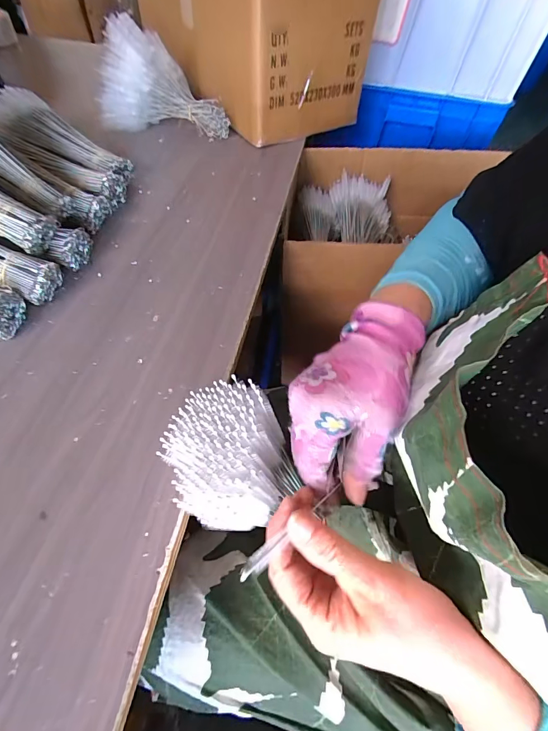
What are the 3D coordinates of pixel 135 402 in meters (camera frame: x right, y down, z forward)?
(-0.133, 0.036, 0.355)

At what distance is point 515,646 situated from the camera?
0.180 metres

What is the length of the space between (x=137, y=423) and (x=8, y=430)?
111mm

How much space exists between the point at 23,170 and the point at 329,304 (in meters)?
0.476

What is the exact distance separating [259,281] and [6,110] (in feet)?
1.616

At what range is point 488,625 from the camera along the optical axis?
194mm

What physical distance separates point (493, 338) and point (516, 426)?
4.9 cm

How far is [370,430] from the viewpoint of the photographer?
0.793 feet

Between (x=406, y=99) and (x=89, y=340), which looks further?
(x=406, y=99)

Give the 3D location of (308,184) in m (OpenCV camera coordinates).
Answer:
(0.070, -0.366, 0.748)

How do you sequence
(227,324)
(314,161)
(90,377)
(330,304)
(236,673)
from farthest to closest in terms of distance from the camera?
1. (314,161)
2. (330,304)
3. (227,324)
4. (90,377)
5. (236,673)

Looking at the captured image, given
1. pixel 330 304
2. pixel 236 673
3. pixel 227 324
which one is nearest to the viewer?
pixel 236 673

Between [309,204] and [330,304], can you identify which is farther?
[309,204]

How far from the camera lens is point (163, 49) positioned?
2.175 ft

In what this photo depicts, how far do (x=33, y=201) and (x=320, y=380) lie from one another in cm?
43.0

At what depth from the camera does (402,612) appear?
0.635 ft

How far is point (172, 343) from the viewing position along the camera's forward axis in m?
0.401

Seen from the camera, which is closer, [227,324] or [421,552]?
[421,552]

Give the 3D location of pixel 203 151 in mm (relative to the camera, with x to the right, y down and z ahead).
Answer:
(-125, -382, 662)

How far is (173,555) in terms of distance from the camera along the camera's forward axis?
0.927ft

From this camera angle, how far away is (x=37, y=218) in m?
0.405

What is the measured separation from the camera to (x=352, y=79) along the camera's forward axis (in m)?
0.662

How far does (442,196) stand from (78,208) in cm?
70.6
